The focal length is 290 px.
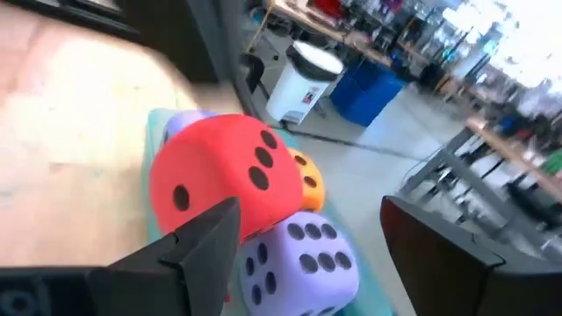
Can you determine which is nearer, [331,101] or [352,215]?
[352,215]

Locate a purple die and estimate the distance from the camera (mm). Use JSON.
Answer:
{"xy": [299, 262], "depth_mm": 220}

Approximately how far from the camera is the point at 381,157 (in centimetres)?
301.9

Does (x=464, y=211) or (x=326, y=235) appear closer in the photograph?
(x=326, y=235)

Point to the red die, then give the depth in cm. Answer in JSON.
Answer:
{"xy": [223, 183], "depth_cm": 16.4}

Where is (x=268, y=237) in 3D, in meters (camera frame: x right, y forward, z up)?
(-0.012, 0.240, -0.064)

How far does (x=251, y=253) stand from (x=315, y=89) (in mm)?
2426

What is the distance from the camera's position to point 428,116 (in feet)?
17.320

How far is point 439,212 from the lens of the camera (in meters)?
2.557

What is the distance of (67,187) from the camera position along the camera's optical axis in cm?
26.0

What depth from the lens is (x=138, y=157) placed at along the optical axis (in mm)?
327

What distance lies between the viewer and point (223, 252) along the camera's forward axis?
85mm

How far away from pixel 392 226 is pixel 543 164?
2.732m

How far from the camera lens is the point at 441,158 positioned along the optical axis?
2.389 meters

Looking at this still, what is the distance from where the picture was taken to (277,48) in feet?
12.089

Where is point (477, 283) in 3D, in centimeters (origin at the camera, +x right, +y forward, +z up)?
(4.1, 6.0, -2.6)

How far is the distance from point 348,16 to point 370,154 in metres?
1.824

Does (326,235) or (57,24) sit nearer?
(326,235)

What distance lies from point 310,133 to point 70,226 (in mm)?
2487

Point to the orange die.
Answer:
(306, 179)
